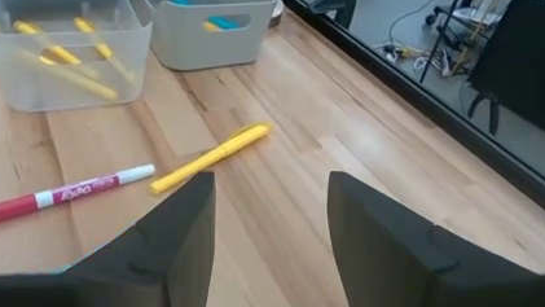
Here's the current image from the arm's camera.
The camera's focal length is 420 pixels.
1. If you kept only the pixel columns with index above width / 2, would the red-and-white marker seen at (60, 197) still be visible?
no
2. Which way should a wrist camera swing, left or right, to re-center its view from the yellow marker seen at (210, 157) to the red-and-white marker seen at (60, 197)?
left
